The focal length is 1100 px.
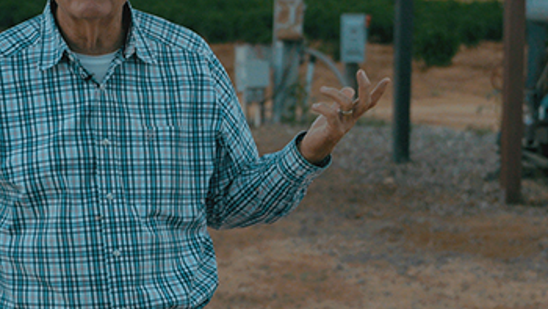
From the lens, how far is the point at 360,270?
6.67 metres

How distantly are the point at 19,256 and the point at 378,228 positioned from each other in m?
5.61

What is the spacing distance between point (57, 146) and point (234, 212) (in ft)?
1.55

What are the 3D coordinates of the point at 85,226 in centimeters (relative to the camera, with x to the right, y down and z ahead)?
(-38, 15, 225)

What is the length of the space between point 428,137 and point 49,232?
9819 millimetres

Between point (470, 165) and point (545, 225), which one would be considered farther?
point (470, 165)

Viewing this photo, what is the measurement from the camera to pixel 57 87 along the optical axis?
2290mm

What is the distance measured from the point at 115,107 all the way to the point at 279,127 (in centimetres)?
904

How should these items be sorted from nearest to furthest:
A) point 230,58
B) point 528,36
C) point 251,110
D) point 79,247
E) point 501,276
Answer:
point 79,247, point 501,276, point 528,36, point 251,110, point 230,58

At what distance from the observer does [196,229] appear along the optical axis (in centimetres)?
241

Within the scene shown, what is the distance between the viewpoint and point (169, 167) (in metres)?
2.32

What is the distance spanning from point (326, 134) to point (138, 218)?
43 cm

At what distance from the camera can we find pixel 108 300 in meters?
2.23

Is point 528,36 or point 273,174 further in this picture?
point 528,36

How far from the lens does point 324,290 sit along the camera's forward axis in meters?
6.30

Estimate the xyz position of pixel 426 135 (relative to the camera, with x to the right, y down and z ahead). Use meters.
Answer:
(1.67, -0.21, 11.94)

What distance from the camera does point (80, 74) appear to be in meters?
2.30

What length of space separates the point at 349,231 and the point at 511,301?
181cm

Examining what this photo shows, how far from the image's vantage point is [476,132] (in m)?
12.4

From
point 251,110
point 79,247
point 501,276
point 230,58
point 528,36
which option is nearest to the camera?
point 79,247

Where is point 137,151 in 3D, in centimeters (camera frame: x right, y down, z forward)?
(-28, -1, 229)

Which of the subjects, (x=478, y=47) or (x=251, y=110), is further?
(x=478, y=47)

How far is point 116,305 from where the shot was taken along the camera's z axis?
87.8 inches
